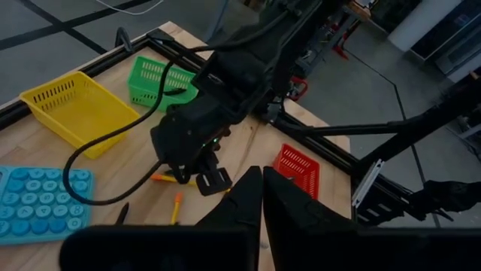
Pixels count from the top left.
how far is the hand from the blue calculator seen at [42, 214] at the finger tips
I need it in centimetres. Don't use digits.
Thirty-seven centimetres.
